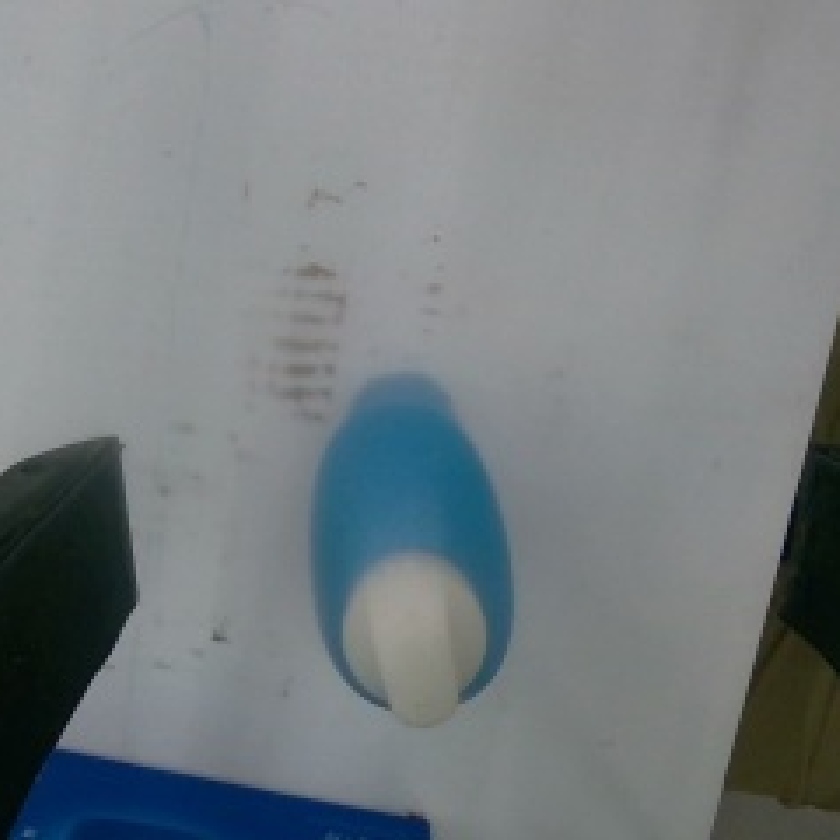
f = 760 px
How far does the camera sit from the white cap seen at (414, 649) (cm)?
around 16.4 centimetres
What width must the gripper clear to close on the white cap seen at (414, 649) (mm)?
around 34 millimetres
